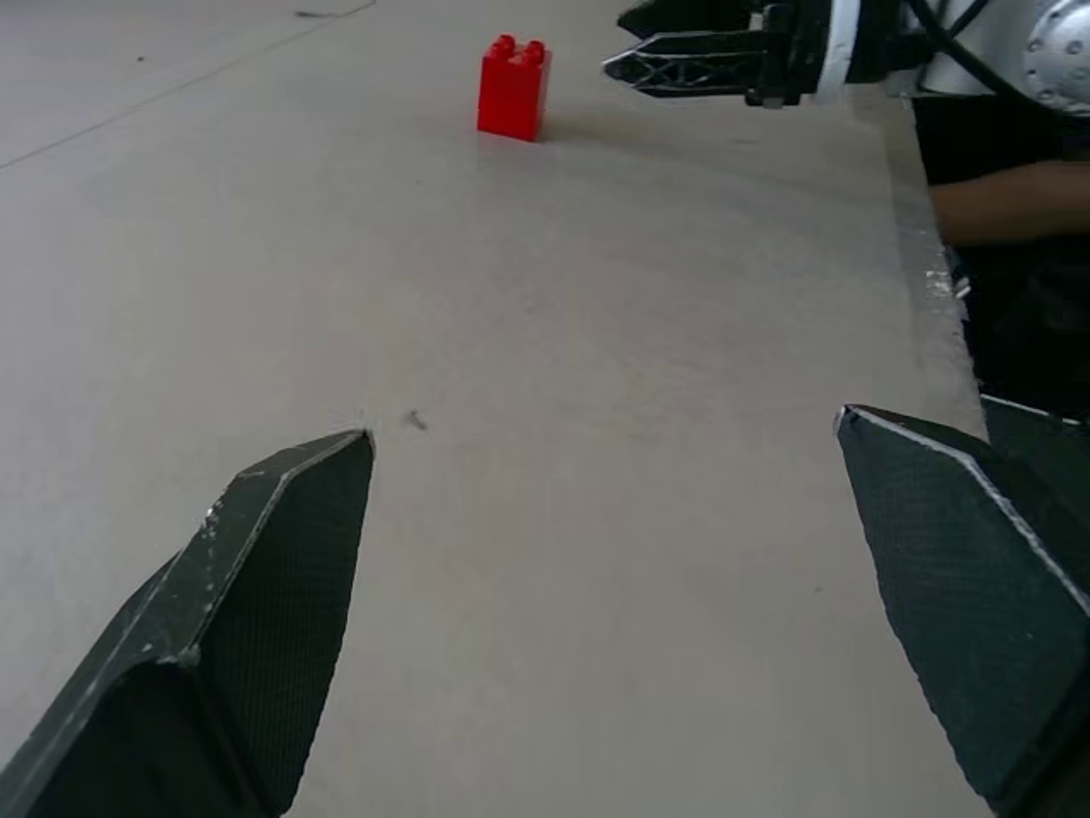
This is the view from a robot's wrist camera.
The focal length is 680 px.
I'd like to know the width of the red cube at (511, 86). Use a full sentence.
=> From the image, the width of the red cube at (511, 86) is estimated at 0.034 metres.
